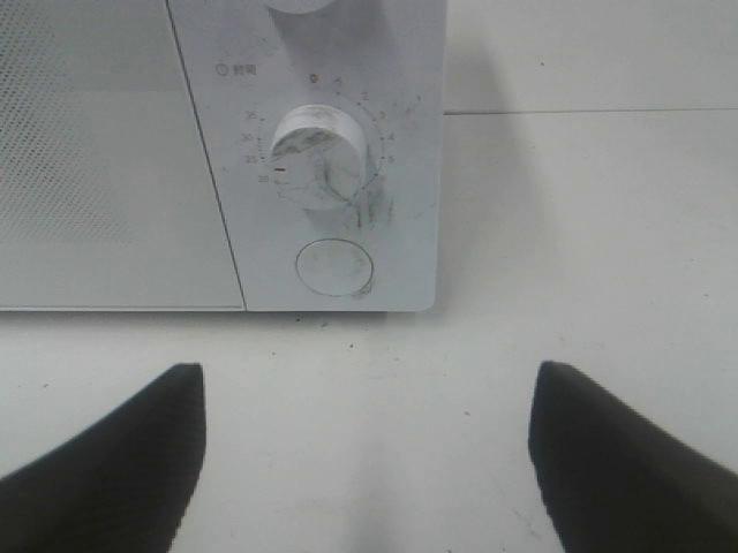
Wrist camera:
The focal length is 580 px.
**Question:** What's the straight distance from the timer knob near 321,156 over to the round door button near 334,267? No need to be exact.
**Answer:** ~3 inches

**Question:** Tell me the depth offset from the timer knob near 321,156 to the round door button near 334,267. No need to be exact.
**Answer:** ~2 inches

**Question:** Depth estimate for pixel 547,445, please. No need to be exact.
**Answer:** ~4 inches

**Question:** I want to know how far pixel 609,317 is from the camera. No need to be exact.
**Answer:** ~12 inches

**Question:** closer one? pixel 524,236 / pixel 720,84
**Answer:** pixel 524,236

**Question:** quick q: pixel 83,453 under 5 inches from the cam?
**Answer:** yes

